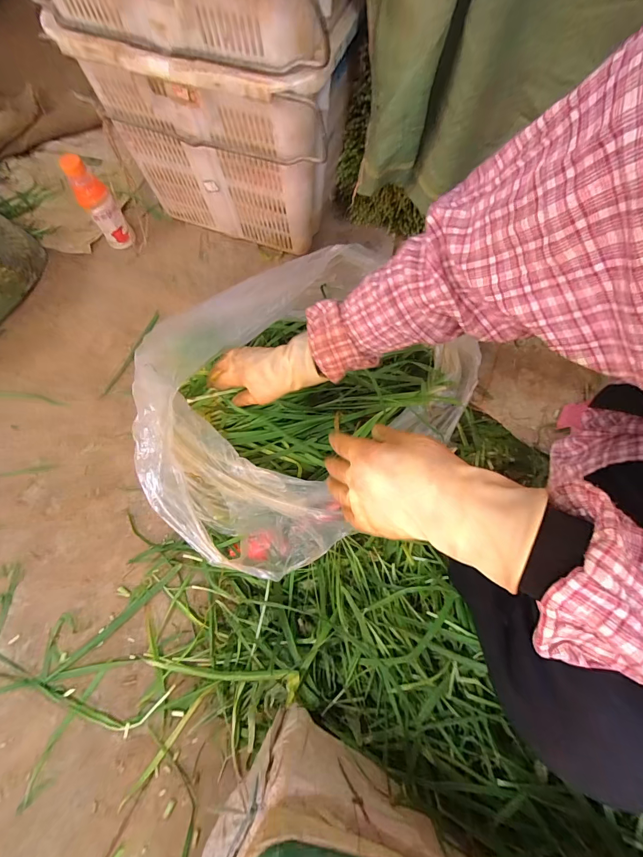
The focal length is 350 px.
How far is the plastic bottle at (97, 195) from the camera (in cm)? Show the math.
Edges: (62, 155), (131, 247)
Physical size ≈ 25.1 cm
Apparent size = √((131 − 62)² + (247 − 155)²) = 115 px
Depth = focal length × physical size / apparent size = 350 × 25.1 / 115 = 76.4 cm
